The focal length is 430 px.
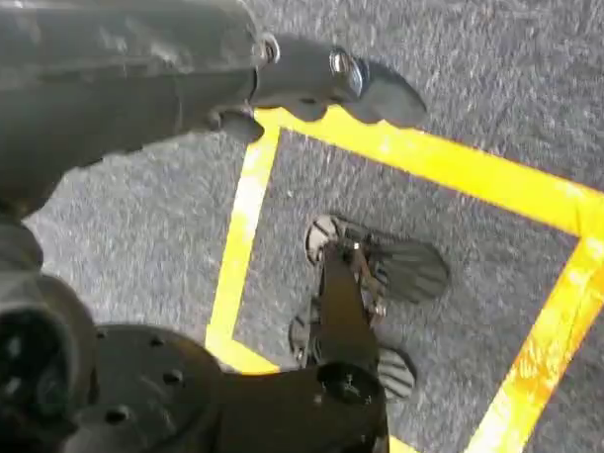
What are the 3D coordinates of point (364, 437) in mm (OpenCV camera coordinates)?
(38, 127, 250)

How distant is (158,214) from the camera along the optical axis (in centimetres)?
84.1

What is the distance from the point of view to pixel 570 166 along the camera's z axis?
0.470 meters

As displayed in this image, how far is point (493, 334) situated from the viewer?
551 millimetres

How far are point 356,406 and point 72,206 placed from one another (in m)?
0.914

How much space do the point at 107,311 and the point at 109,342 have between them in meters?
0.855

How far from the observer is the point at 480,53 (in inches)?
19.48

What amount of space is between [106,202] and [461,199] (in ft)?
2.385

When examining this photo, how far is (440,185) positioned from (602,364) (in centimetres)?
29.3

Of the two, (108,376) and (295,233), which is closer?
(108,376)

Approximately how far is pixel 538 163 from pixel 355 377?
353 mm

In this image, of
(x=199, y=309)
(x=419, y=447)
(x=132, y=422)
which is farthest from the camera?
(x=199, y=309)

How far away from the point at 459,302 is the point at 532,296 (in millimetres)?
91

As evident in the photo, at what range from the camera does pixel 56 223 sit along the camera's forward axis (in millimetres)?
1022

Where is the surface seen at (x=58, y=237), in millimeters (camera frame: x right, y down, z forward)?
(-580, 27, 1030)

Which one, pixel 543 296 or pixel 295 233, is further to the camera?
pixel 295 233

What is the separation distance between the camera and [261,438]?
22.5 cm

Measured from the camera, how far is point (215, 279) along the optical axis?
31.52 inches

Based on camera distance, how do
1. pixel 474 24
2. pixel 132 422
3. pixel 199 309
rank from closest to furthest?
1. pixel 132 422
2. pixel 474 24
3. pixel 199 309

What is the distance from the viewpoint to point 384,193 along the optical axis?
59.1 cm

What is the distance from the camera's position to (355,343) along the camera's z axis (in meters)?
0.344

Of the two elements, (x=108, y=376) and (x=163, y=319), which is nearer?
(x=108, y=376)

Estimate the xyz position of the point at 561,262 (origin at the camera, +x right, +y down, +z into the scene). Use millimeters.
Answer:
(314, 43, 494)
